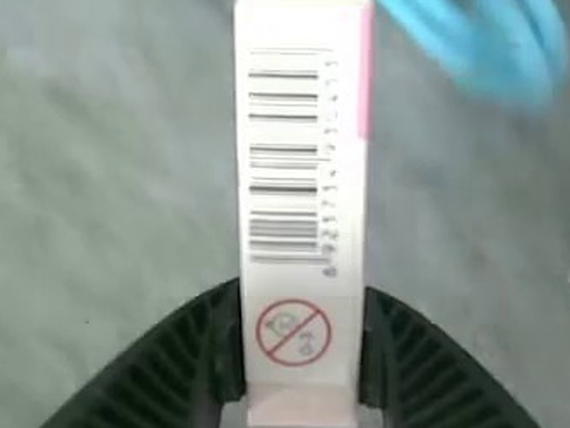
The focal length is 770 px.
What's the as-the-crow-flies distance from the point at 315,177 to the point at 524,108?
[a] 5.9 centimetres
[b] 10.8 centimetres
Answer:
b
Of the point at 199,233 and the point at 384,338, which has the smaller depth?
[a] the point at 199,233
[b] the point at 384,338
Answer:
b
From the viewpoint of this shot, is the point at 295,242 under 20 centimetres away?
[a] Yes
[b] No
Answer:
a
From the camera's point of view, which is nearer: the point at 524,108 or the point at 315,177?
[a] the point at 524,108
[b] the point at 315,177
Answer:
b
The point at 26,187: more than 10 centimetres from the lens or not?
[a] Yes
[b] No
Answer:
a
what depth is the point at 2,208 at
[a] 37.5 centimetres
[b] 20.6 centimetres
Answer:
b
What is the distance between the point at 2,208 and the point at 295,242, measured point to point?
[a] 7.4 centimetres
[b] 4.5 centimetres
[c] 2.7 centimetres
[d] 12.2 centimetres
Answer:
d
